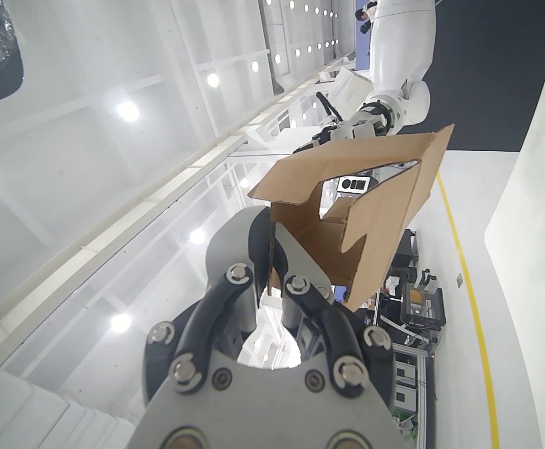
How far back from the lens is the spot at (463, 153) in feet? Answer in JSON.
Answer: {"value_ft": 8.0}
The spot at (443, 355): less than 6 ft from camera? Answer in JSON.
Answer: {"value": false}
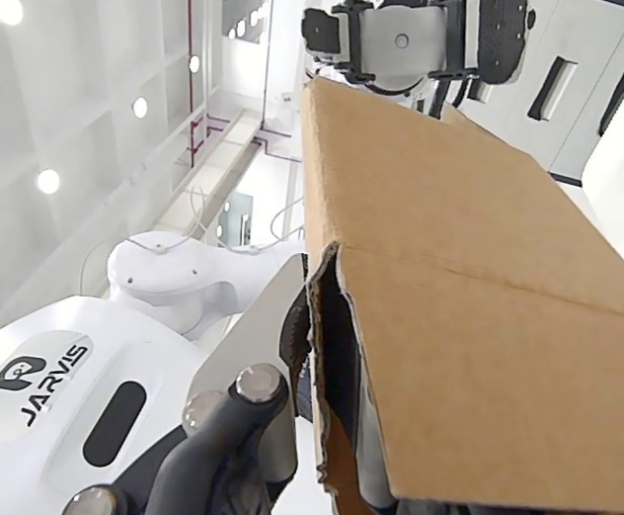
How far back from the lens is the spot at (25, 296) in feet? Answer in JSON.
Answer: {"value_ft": 14.4}
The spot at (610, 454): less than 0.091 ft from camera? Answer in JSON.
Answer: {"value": false}
